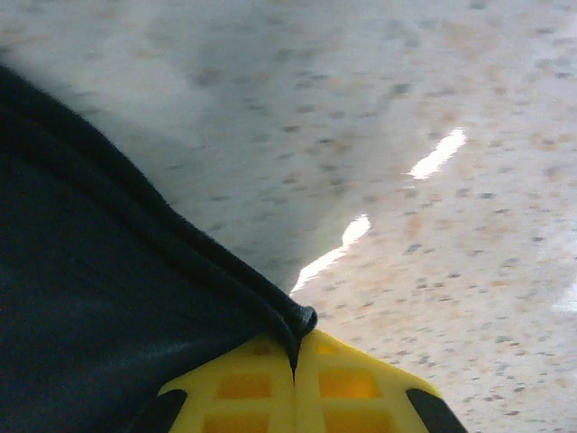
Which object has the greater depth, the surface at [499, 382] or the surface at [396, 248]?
The surface at [499, 382].
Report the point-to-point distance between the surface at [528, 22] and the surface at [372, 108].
3.7 cm.
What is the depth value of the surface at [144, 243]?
9.0 cm.
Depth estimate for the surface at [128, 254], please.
8.9 cm.
